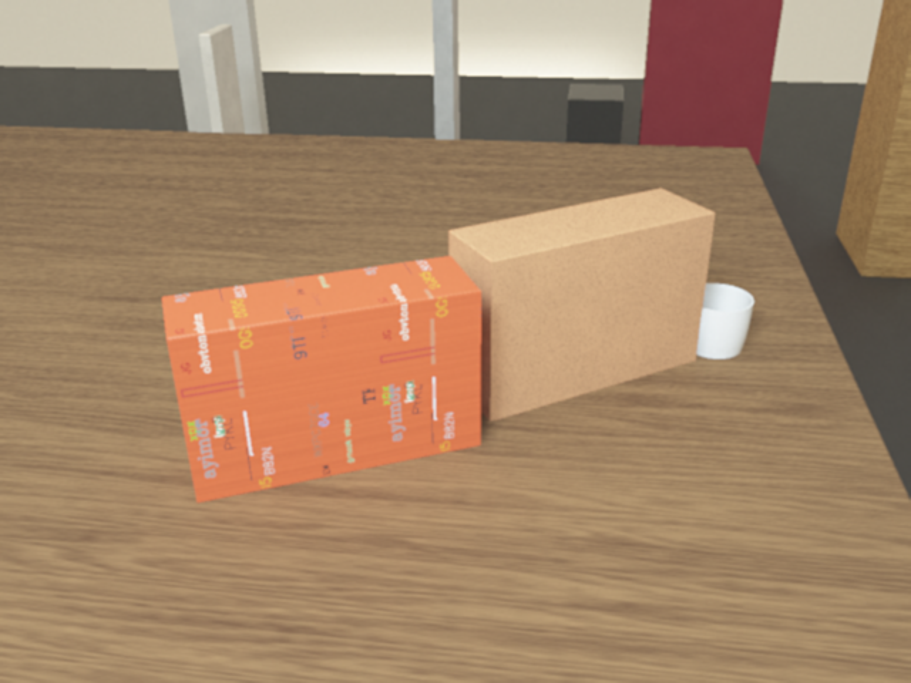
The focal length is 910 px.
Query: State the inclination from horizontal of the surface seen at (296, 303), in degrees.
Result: ~0 degrees
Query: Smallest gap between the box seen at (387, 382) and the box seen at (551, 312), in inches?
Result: ~0.4 inches
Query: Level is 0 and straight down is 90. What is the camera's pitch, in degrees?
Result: ~28 degrees
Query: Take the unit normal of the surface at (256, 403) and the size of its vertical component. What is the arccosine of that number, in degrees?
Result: ~90 degrees
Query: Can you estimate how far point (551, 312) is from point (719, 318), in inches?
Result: ~5.8 inches
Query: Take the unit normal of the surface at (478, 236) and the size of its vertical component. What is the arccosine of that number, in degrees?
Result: ~0 degrees
